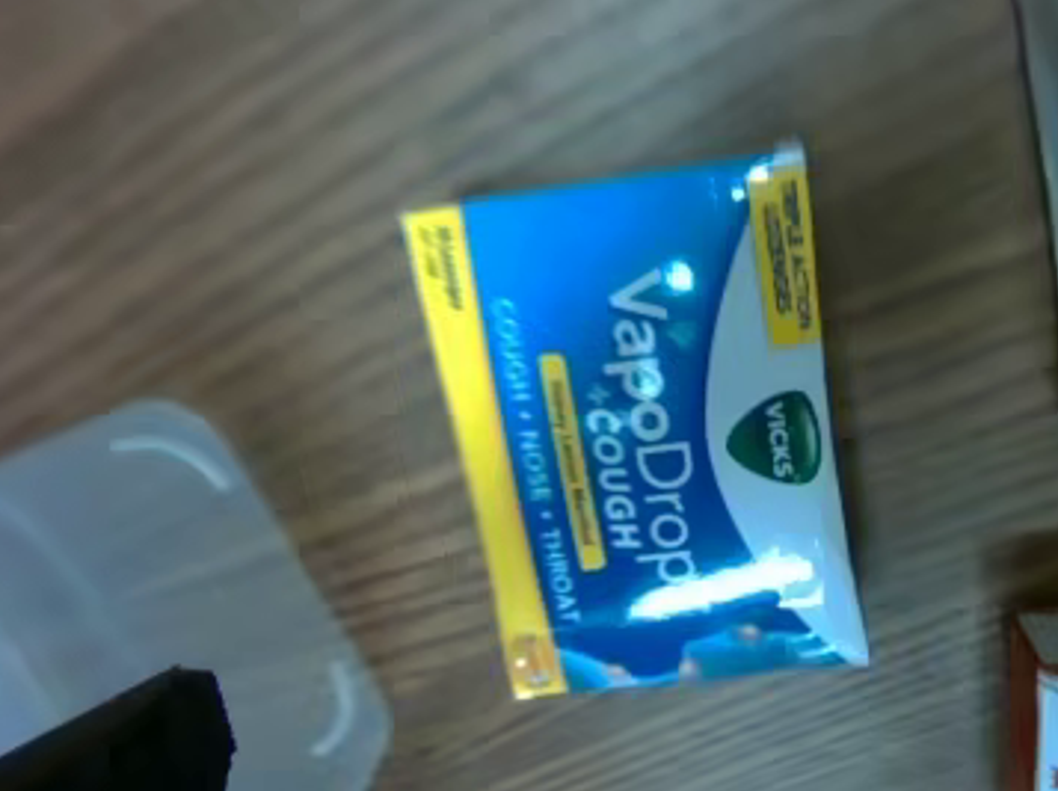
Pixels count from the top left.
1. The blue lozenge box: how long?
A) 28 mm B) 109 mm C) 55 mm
B) 109 mm
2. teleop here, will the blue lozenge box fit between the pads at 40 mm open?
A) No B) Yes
A) No
